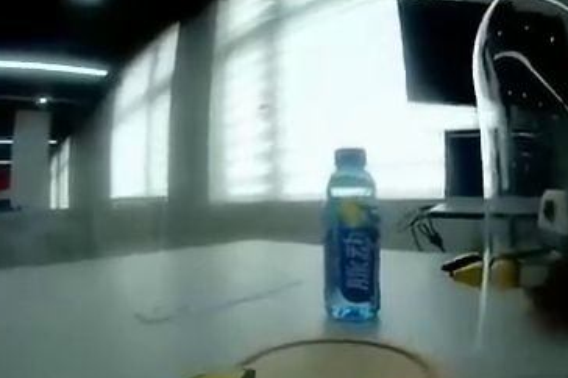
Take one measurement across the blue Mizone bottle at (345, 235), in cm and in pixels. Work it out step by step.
Actual size ≈ 6.7 cm
Opposite edges: (325, 235), (379, 235)
Size in the image = 379 − 325 = 54 px
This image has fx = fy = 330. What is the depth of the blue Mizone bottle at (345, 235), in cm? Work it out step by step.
Depth = focal length × actual size ÷ size in the image = 330 × 6.7 ÷ 54 = 40.9 cm
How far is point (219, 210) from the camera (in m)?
2.29
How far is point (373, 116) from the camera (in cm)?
154.3
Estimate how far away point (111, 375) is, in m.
0.24
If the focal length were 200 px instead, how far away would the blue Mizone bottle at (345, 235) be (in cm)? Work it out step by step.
Depth = focal length × actual size ÷ size in the image = 200 × 6.7 ÷ 54 = 24.8 cm
